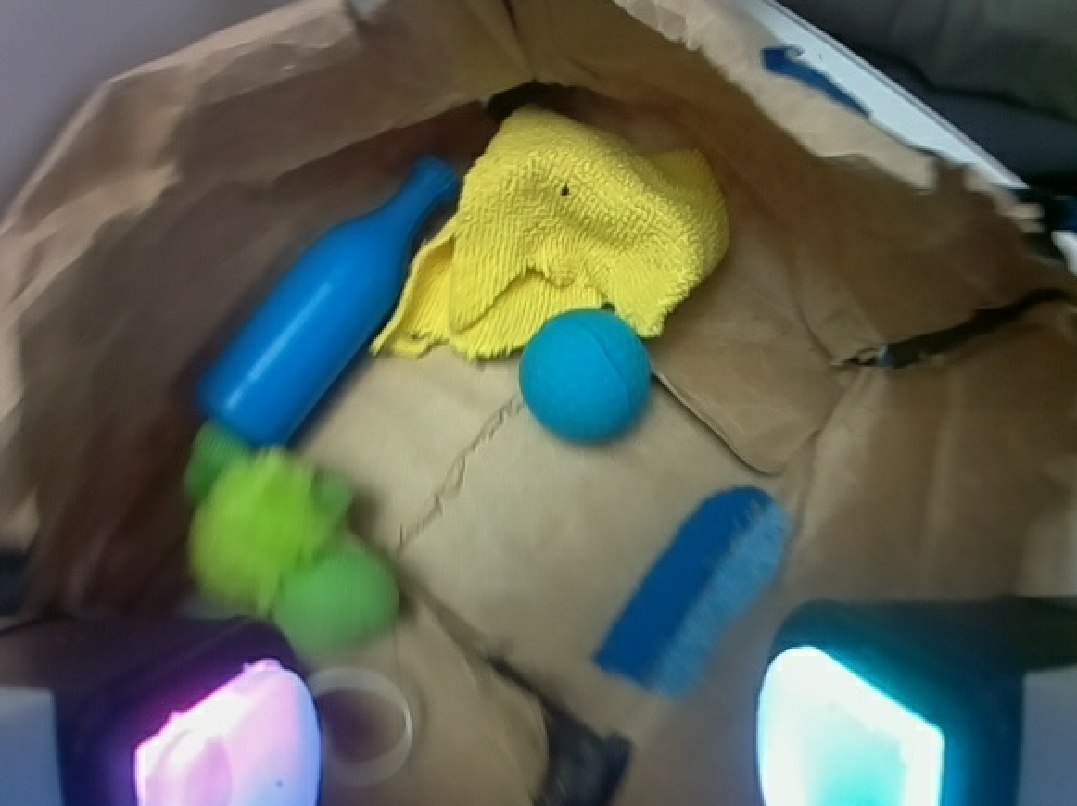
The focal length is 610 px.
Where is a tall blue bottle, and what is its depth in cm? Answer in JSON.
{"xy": [323, 308], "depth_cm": 19.3}
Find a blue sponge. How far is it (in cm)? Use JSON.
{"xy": [694, 590], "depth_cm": 18.2}
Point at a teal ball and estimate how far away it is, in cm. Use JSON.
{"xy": [584, 375], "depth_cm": 17.5}
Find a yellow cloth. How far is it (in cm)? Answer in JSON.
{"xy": [575, 223], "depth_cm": 19.2}
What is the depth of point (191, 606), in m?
0.175
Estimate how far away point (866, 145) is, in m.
0.109
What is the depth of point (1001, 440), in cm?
13.3
